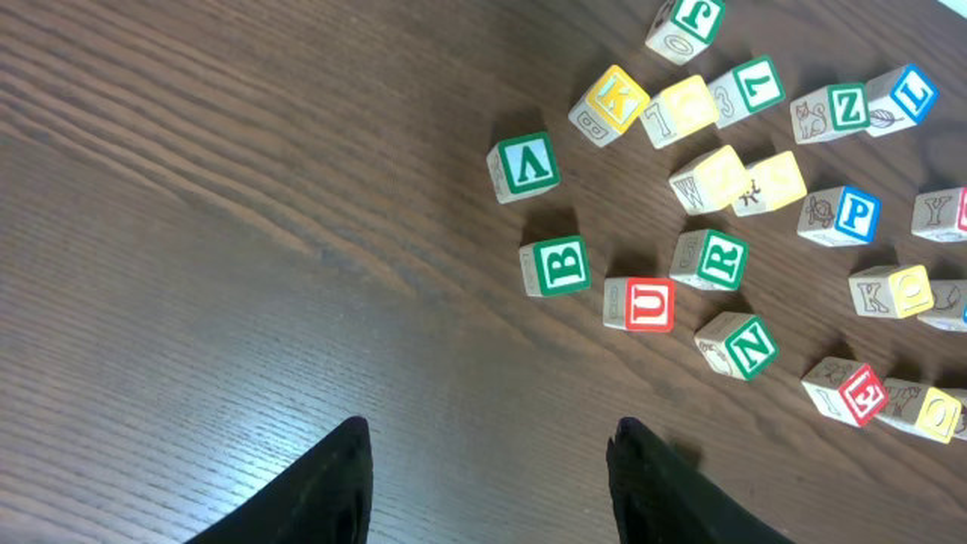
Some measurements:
Prompt: Camera's-eye view: which sideways move, left or right, would carry the gripper clear of the block located at (606, 112)?
Response: left

Prompt: After mirroring the image horizontally, which of the two has the larger x coordinate, the block located at (606, 112) or the wooden cube located at (840, 383)?
Response: the block

Prompt: Which direction, right or left, would you tug the wooden cube located at (840, 383) to get it farther from the middle of the image?
Response: right

Prompt: Starting a slow upward pan at the bottom of the picture, which would a viewer see before the other: the wooden cube located at (840, 383) or the block located at (606, 112)?
Response: the wooden cube

